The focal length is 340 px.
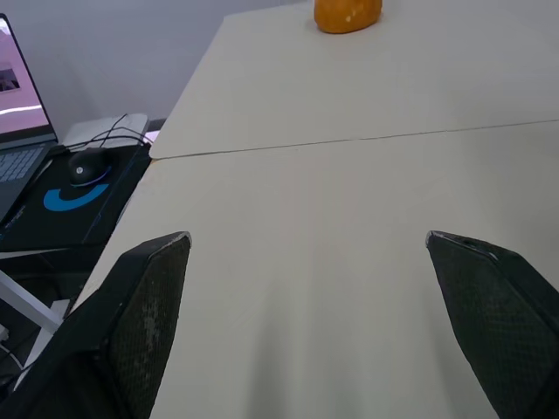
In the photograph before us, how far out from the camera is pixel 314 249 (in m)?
0.207

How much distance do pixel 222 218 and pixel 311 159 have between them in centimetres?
8.5

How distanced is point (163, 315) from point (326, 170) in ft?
0.650

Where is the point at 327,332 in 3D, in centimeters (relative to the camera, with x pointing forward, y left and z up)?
(17.0, -2.3, -6.0)

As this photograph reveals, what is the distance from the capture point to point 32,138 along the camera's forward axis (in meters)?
0.586

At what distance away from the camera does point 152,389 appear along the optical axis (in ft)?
0.231

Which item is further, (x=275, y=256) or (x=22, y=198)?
(x=22, y=198)

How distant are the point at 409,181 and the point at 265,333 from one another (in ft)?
0.460

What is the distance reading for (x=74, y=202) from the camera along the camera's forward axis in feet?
1.551

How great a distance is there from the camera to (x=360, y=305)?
17.6cm

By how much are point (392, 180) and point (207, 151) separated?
0.524 feet

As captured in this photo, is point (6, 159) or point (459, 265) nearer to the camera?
point (459, 265)

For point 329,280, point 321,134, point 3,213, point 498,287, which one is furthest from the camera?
point 3,213

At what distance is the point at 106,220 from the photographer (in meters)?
0.435

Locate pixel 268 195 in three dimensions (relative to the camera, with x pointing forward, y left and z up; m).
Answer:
(0.249, 0.009, 0.011)

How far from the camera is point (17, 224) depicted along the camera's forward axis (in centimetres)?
45.5

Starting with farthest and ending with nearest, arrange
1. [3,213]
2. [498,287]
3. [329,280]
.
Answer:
[3,213] → [329,280] → [498,287]

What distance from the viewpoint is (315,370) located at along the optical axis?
158mm

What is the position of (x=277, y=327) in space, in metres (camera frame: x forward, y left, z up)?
(0.176, 0.002, -0.059)

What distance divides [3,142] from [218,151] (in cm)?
51.7

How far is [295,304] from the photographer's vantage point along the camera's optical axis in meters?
0.183

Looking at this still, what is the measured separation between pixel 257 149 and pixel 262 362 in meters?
0.179
